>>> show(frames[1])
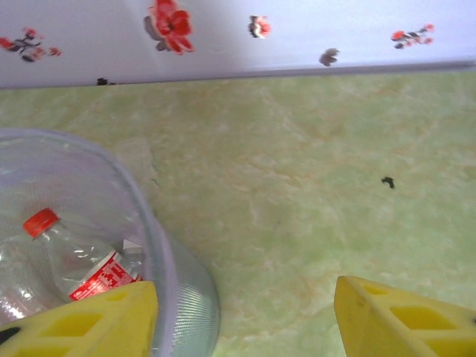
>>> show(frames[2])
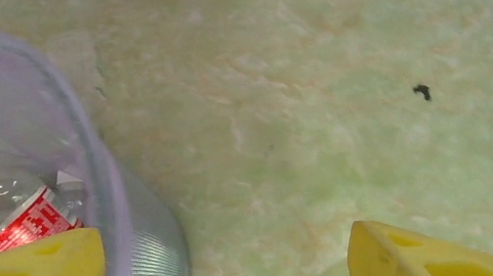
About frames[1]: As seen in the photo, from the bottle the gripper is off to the right.
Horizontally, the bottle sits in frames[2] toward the left.
